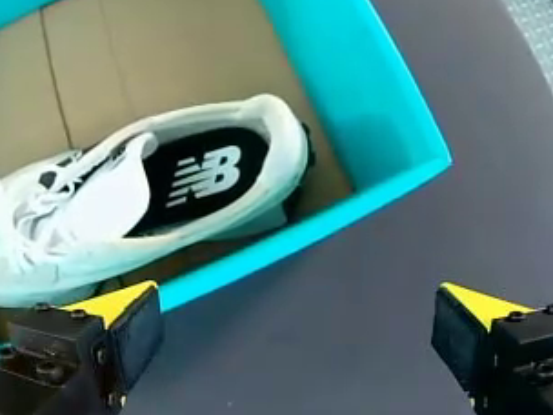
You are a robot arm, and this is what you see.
What's the length of the vector from point (99, 77) to point (524, 290), in cm? 47.4 cm.
What's the camera depth reading for point (533, 330), in cm? 6.8 cm.
Estimate depth: point (91, 193). (Unit: cm) 19.7 cm.
